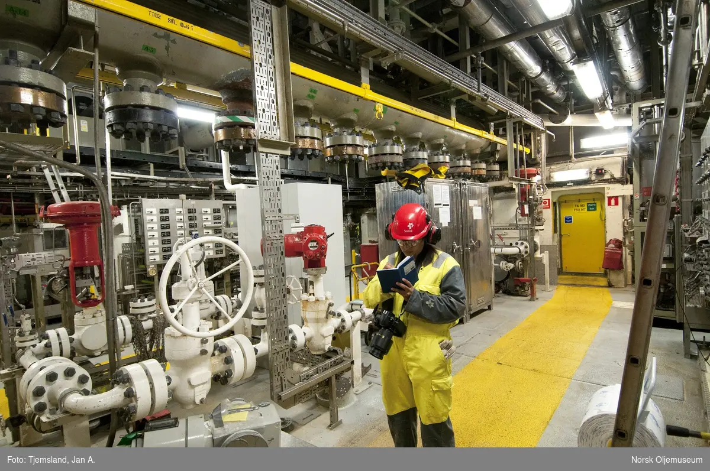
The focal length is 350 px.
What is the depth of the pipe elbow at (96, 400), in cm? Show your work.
Opposite edges: (60, 405), (133, 396)
Physical span ≈ 36.8 cm
Span in the image = √((133 − 60)² + (405 − 396)²) = 74 px
Depth = focal length × physical span ÷ span in the image = 350 × 36.8 ÷ 74 = 174.1 cm
